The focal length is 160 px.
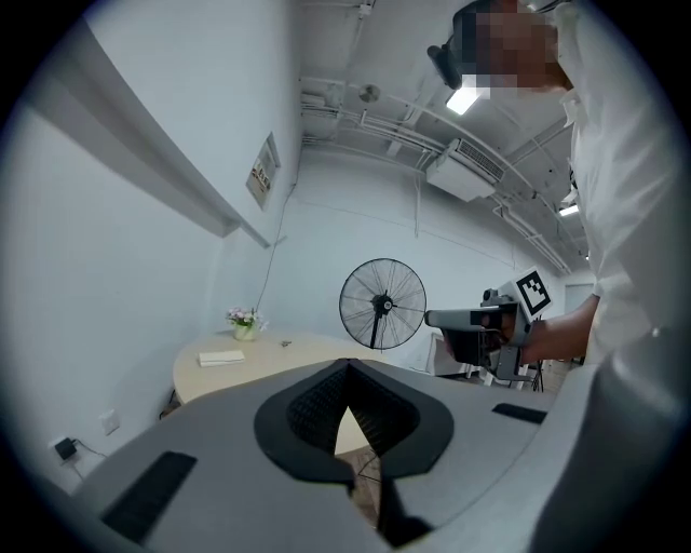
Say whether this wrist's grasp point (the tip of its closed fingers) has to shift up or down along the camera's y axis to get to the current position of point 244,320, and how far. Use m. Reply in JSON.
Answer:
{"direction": "down", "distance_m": 0.164}

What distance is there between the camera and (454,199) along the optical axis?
2281mm

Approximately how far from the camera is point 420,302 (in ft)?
4.364

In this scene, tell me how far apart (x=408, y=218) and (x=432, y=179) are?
0.721m

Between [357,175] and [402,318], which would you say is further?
[357,175]

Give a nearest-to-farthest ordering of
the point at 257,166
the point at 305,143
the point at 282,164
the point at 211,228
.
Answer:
the point at 211,228 → the point at 257,166 → the point at 282,164 → the point at 305,143

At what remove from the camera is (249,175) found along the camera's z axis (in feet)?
3.279

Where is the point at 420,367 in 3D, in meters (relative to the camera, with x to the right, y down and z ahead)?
(1.070, 1.275, 1.973)

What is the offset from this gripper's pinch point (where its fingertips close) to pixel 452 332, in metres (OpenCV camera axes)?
(0.161, 0.033, 0.107)

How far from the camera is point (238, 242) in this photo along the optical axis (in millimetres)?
1097

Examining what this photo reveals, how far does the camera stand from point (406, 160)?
212.7 cm

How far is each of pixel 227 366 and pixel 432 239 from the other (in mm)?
2540

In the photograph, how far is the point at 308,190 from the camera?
1931 mm

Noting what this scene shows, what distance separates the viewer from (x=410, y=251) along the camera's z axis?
2.079 m

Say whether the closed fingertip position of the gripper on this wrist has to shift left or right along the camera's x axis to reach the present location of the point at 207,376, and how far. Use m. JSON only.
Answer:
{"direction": "left", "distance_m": 0.419}

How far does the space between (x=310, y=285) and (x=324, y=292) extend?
0.178 metres

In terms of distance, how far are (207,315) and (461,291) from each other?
3.027 meters

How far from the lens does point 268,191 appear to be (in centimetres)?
140.1

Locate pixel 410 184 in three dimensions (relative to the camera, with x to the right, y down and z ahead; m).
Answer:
(1.013, -1.395, 2.167)

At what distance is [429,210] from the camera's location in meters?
2.187

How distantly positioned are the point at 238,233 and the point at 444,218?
2678mm

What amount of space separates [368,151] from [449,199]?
150.8cm

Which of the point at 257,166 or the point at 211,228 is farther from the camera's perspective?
the point at 257,166

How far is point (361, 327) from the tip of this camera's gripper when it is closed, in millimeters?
1318

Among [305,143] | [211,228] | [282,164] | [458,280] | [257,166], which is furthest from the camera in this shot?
[458,280]

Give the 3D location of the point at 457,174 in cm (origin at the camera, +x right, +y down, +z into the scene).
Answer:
(154.8, -139.3, 174.1)

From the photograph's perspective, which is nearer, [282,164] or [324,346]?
[324,346]
